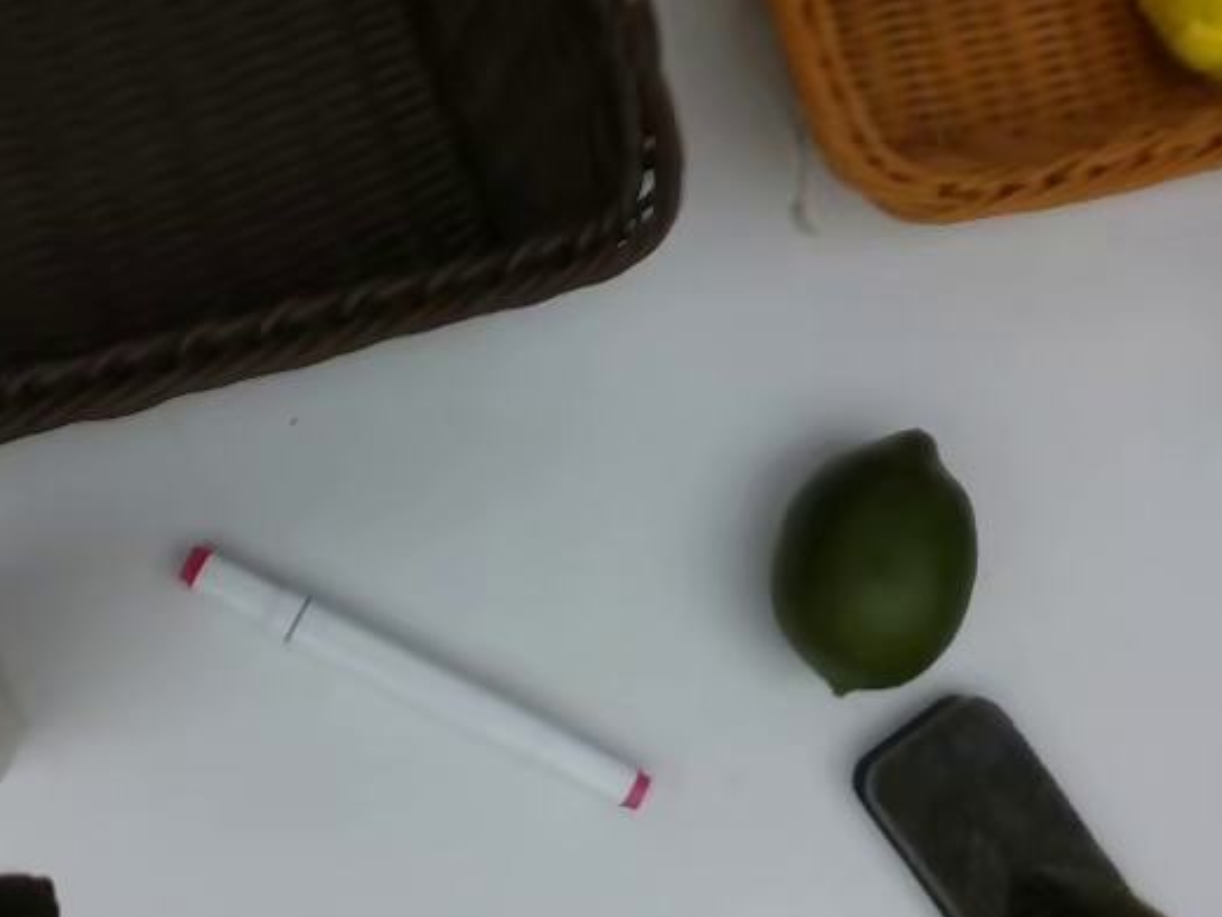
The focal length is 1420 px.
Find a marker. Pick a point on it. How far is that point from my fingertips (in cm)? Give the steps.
Where the fingertips would meet: at (538, 914), depth ≈ 12.4 cm
Marker: at (294, 617), depth ≈ 43.2 cm
Forward = object depth - fingertip depth = 43.2 - 12.4 = 30.8 cm
Right of the fingertips ≈ -6.5 cm
Down from the fingertips ≈ -1.5 cm
Total distance = √(forward² + right² + down²) = √(30.8² + (-6.5)² + (-1.5)²) = 31.5 cm
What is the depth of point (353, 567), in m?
0.436
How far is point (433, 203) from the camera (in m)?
0.439
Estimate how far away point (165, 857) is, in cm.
42.6
